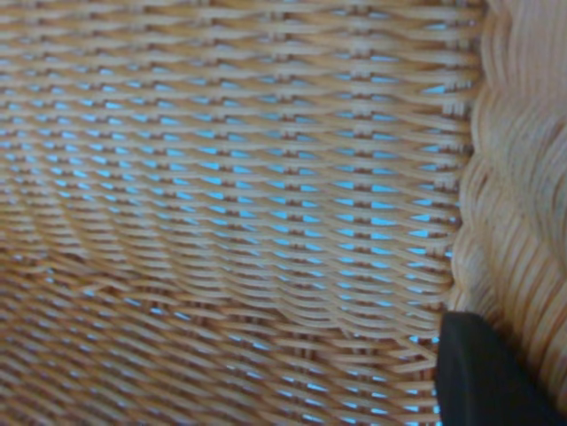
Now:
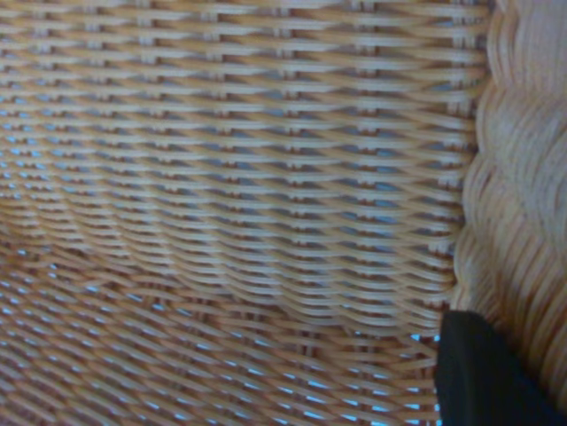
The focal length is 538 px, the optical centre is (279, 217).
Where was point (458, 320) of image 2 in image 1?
on the gripper
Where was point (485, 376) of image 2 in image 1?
on the gripper
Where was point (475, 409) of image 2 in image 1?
on the gripper
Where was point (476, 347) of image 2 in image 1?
on the gripper
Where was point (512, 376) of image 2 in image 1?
on the gripper
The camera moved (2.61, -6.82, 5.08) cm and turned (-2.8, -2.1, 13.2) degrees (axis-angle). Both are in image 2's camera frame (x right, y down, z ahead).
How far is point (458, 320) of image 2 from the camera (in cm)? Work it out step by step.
Match in image 1: it moves with the camera, so can't triangulate
Depth ≈ 11.7 cm
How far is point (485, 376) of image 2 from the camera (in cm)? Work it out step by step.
Match in image 1: it moves with the camera, so can't triangulate
Depth ≈ 9.6 cm
